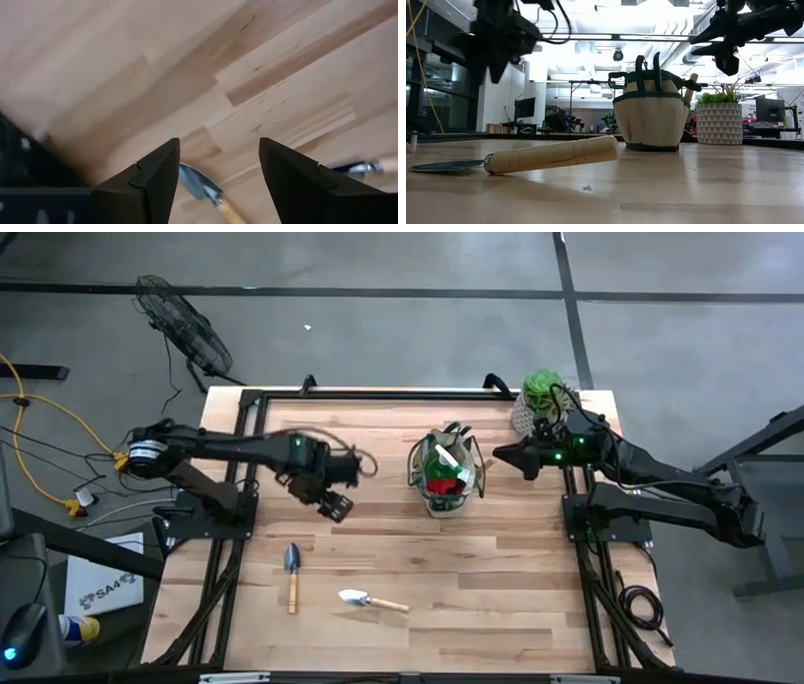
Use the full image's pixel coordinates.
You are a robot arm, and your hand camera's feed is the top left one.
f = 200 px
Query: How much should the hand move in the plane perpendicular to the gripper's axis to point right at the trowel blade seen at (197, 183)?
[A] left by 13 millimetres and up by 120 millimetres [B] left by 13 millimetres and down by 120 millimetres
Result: [B]
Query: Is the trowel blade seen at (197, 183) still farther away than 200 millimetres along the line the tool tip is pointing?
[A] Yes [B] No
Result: [B]
